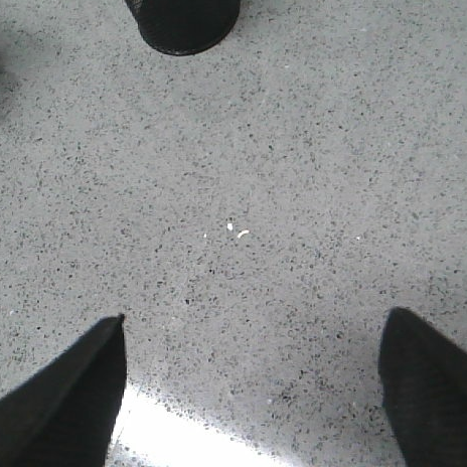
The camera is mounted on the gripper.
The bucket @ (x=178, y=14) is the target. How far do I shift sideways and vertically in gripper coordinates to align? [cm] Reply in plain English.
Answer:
To center the bucket @ (x=178, y=14) on the tool axis, the gripper moves 5.4 cm to the left and 8.1 cm up.
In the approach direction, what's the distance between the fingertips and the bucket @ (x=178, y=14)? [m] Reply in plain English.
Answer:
Along where the gripper points, the separation between its tips and the bucket @ (x=178, y=14) is 0.296 m.
